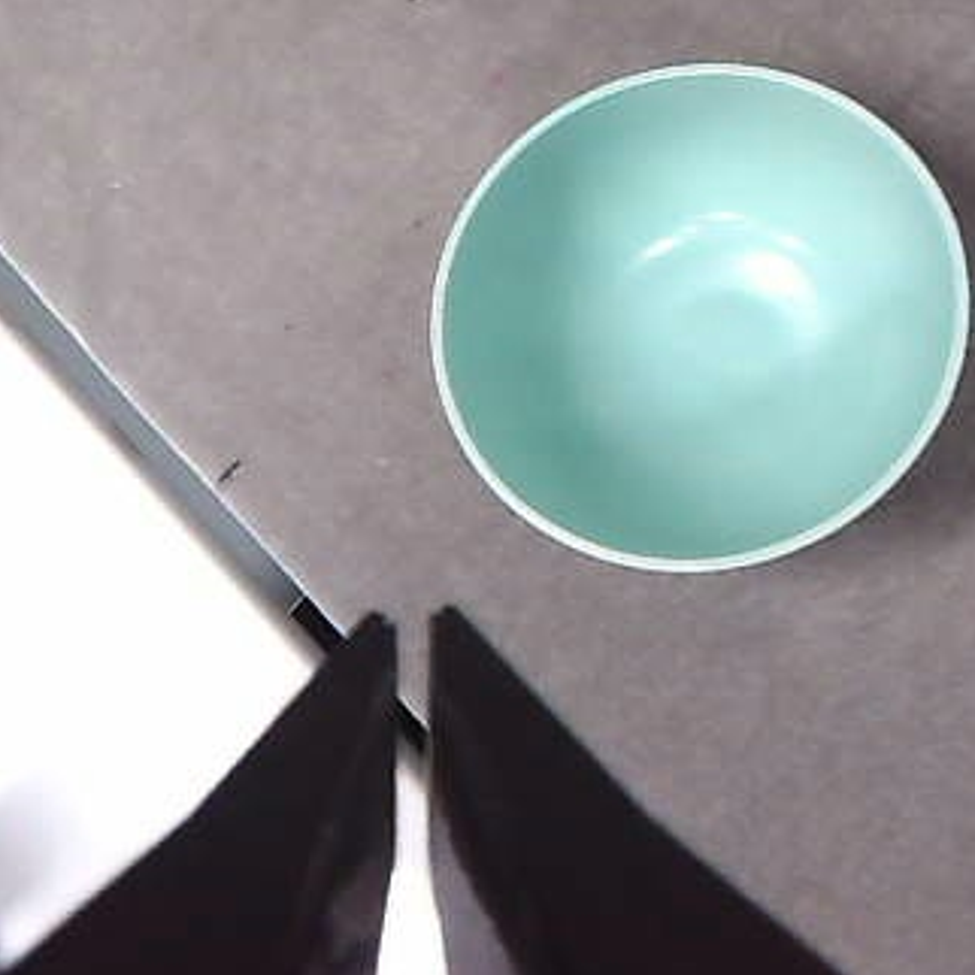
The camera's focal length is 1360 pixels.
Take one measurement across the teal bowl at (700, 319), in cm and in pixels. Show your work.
Real size ≈ 12.2 cm
Opposite edges: (434, 317), (967, 317)
Size in pixels = 967 - 434 = 533 px
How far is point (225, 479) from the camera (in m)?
0.40
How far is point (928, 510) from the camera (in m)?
0.33
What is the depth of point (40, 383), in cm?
43.4
